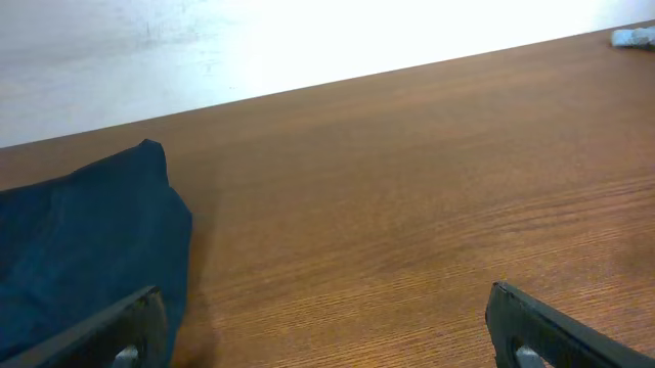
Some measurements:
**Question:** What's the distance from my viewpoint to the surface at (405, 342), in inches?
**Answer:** About 9.2 inches.

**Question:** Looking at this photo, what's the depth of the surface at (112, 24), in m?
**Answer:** About 0.491 meters.

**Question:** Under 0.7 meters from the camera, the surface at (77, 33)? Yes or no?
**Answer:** Yes.

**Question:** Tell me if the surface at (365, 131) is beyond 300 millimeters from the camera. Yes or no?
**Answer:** Yes.

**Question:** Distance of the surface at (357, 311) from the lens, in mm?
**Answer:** About 255 millimeters.

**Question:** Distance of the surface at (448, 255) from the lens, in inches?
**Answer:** About 11.2 inches.

